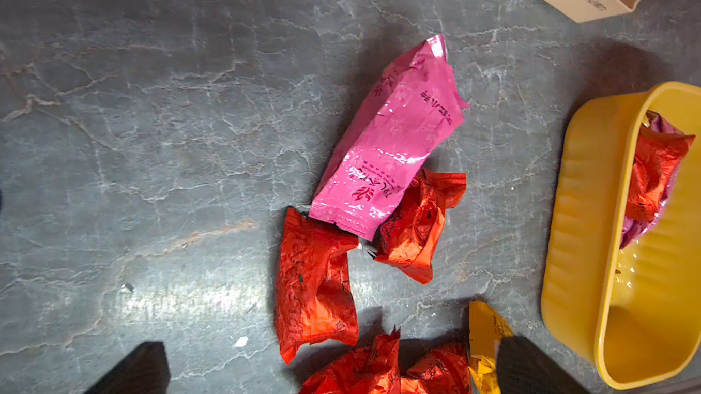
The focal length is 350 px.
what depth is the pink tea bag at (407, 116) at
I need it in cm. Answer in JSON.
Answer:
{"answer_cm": 21.3}
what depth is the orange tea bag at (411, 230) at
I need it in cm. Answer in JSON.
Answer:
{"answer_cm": 23.3}
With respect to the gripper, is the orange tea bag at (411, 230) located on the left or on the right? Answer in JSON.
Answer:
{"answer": "right"}
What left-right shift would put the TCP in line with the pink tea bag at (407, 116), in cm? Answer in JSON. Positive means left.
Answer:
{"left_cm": -4.6}
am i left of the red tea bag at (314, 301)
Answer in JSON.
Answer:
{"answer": false}
